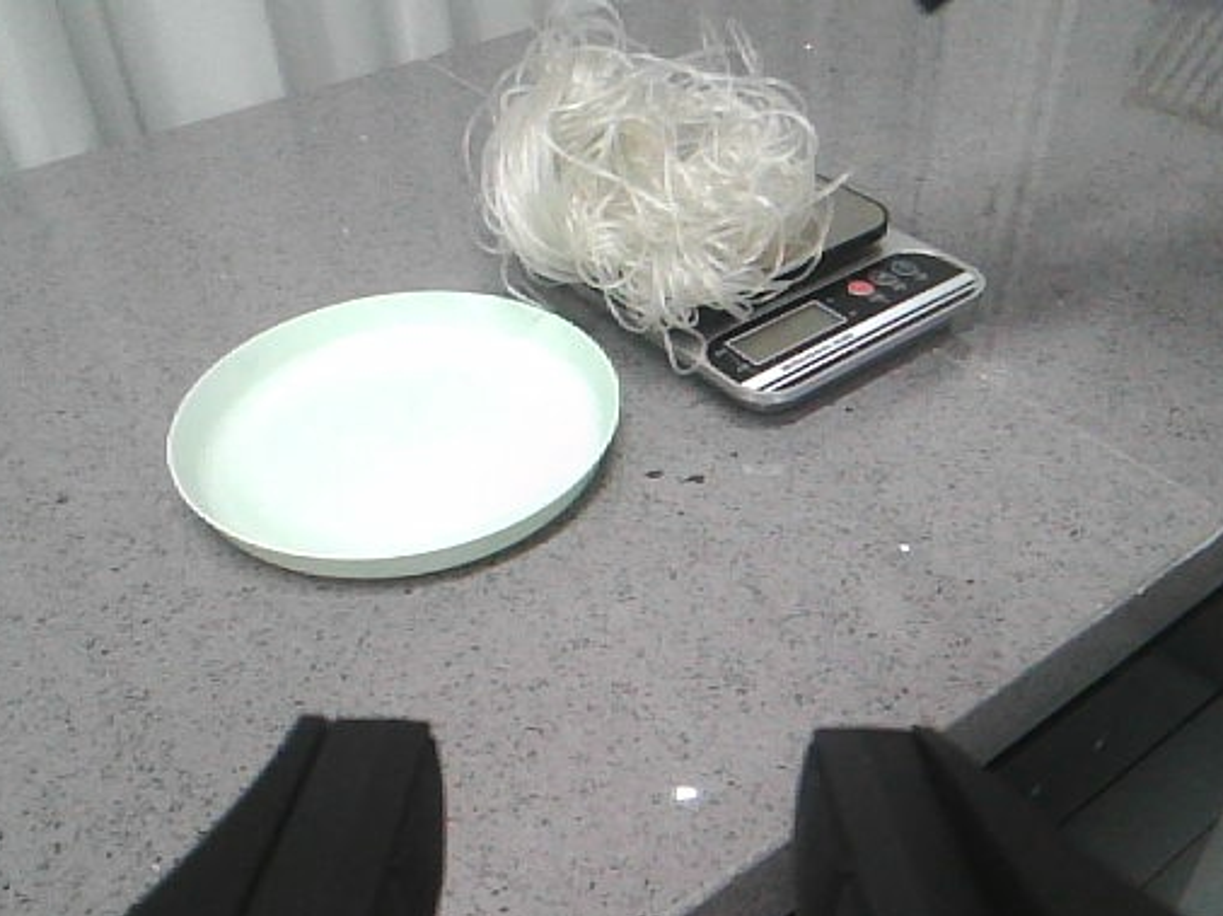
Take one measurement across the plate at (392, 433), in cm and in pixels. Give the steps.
Real size ~ 17.8 cm
Opposite edges: (170, 435), (612, 435)
Size in pixels = 612 - 170 = 442 px
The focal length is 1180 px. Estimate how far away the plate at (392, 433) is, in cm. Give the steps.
Depth = focal length * real size / size in pixels = 1180 * 17.8 / 442 = 47.5 cm
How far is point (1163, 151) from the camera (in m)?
0.69
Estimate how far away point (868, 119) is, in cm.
73.7
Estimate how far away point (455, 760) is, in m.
0.38
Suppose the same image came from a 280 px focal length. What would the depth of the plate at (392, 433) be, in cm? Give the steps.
Depth = focal length * real size / size in pixels = 280 * 17.8 / 442 = 11.3 cm
